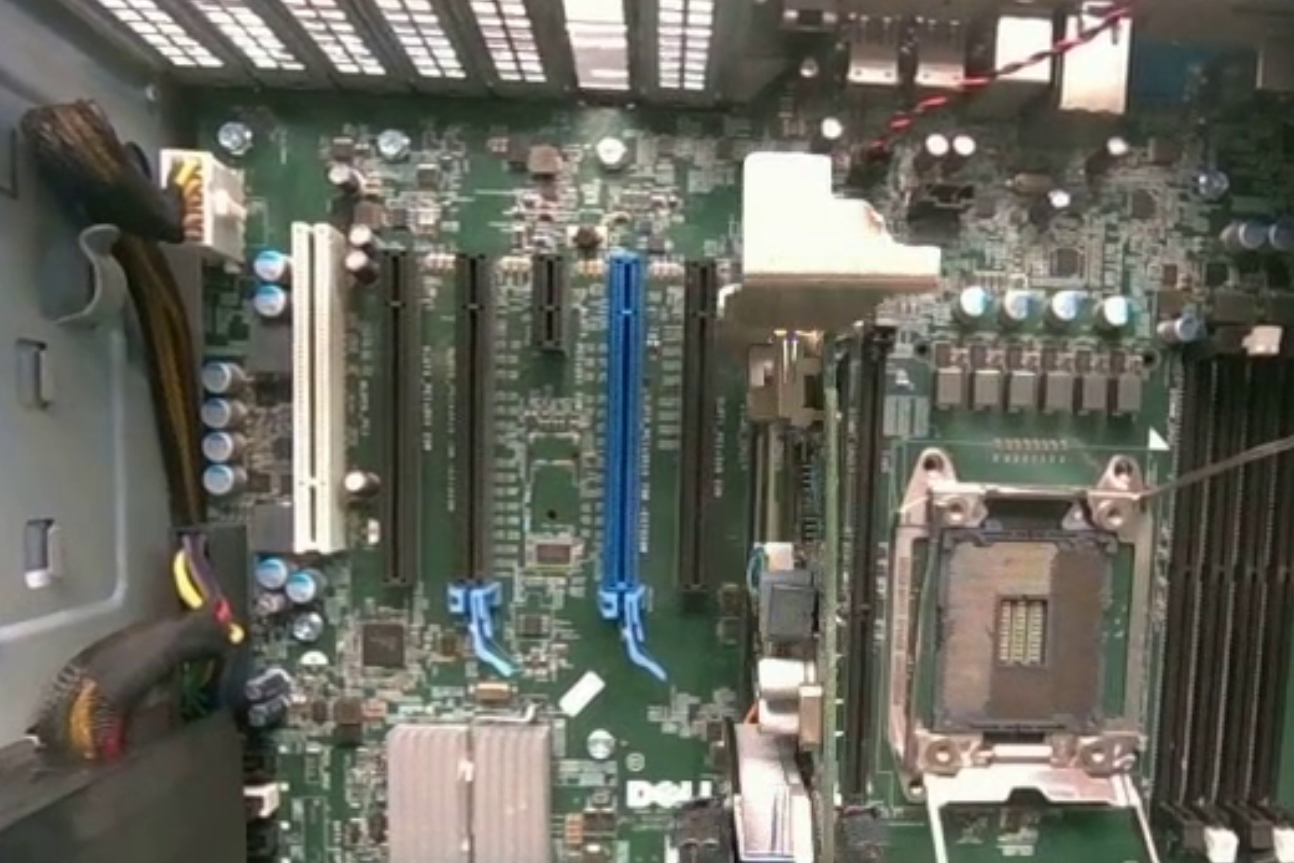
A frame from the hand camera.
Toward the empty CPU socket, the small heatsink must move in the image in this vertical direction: up.
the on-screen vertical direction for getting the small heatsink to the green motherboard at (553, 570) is up
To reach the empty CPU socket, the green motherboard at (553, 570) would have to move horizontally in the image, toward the right.
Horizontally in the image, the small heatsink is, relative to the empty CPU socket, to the left.
